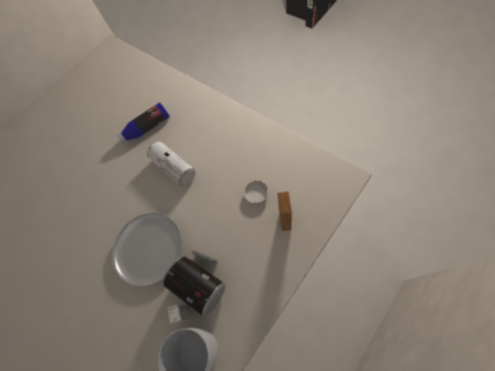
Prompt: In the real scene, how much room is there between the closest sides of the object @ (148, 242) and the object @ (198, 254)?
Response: 2.9 cm.

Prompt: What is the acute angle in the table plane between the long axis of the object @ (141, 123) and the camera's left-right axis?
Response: 37 deg.

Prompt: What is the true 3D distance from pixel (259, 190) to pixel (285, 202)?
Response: 15.8 cm.

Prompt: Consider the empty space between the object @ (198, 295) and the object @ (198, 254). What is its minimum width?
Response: 1.2 cm.

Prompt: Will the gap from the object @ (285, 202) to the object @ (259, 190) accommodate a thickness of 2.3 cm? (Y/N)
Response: Y.

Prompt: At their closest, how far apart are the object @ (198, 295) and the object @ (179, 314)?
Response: 0.8 cm.

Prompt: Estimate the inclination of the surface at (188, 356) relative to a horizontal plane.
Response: 0 deg.

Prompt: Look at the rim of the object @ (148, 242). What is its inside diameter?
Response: 16.4 cm.

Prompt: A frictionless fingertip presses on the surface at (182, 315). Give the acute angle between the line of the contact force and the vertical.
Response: 90 deg.

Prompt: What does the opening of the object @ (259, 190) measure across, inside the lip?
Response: 5.4 cm.

